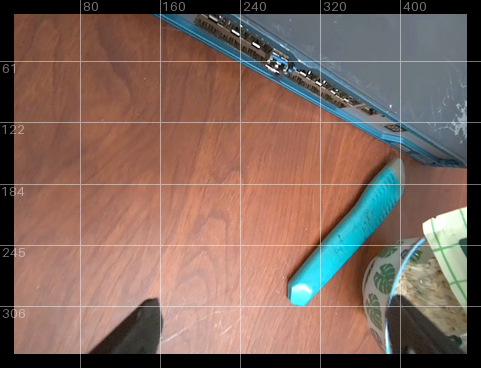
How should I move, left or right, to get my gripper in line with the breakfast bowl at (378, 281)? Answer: right
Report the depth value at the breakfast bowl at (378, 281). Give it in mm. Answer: 210
